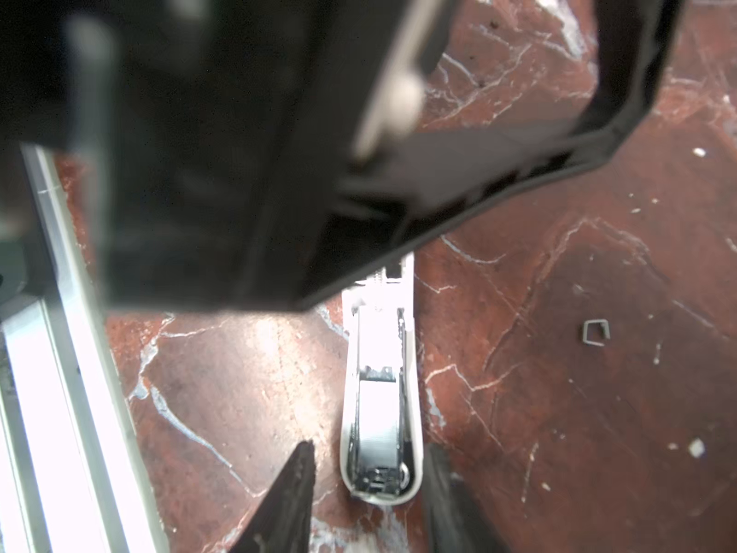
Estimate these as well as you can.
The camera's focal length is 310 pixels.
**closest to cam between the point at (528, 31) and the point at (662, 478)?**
point at (662, 478)

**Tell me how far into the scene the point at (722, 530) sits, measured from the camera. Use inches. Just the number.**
3.8

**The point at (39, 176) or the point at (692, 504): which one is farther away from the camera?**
point at (39, 176)

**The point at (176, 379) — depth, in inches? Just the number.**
4.9

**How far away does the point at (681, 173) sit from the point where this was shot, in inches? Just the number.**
4.6

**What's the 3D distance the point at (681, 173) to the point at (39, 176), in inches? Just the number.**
11.0

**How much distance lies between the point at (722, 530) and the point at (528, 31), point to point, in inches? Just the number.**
7.1

